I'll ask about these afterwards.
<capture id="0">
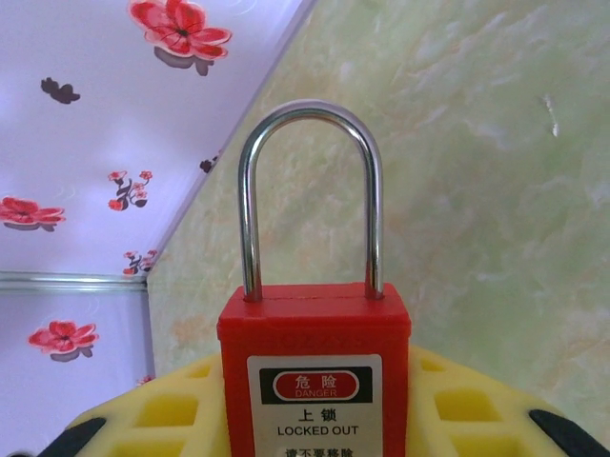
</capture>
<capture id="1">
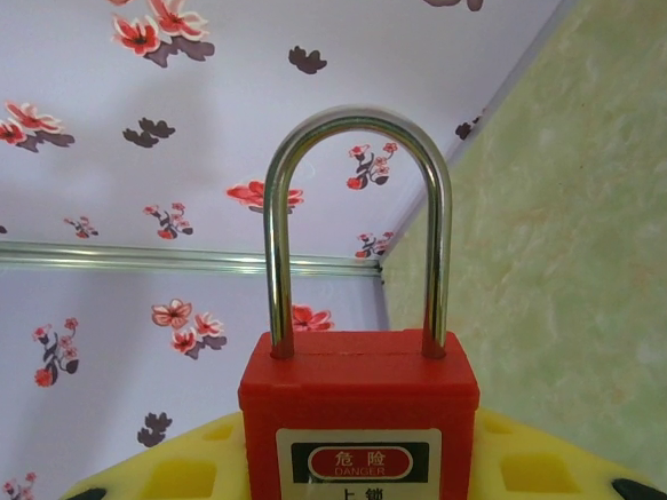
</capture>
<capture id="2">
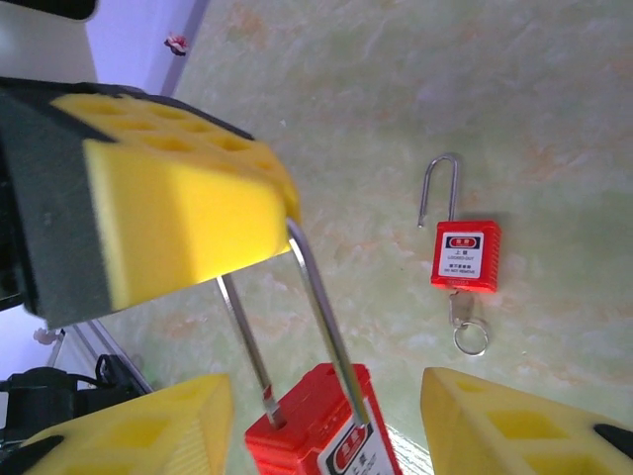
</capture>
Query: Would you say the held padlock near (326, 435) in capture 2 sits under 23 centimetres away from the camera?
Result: yep
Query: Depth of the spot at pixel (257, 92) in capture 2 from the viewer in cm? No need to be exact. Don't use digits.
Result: forty-nine centimetres
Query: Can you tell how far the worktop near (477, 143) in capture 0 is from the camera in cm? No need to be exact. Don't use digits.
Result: twenty-six centimetres
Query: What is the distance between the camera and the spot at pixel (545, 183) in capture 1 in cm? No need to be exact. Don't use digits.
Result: forty-two centimetres
